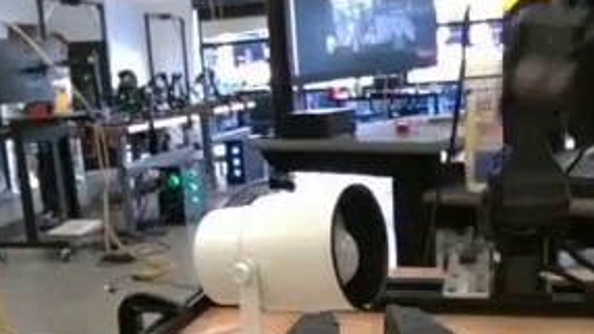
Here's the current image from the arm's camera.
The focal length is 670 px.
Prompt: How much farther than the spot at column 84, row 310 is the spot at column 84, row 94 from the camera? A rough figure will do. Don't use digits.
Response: forty-seven inches

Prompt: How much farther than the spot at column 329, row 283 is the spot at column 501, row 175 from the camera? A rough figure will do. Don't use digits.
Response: seven inches

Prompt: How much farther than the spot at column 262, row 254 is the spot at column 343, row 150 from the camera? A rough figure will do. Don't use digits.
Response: twenty-eight inches

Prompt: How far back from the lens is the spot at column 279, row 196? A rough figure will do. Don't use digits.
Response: twenty-three inches

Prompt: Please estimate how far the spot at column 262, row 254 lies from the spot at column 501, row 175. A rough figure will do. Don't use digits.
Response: twelve inches

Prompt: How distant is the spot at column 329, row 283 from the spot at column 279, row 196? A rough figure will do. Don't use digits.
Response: four inches

